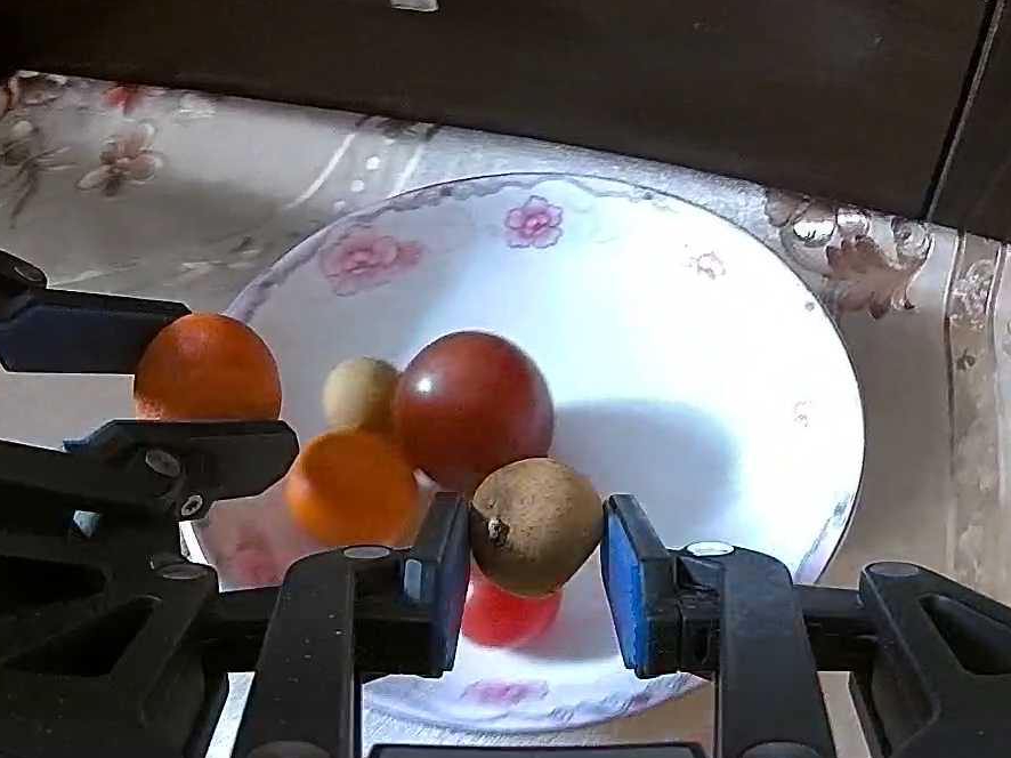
### Would a camera move just long enough to touch the small brown fruit seen at column 534, row 527 be too short to touch the dark red tomato seen at column 470, row 409?
Yes

### If fog creeps into the image from the bottom edge, which of the dark red tomato seen at column 470, row 409 or the small brown fruit seen at column 534, row 527 is swallowed first?
The small brown fruit

### If objects in the photo were listed from top to bottom, which of the dark red tomato seen at column 470, row 409 or the small brown fruit seen at column 534, row 527 would come earlier?
The dark red tomato

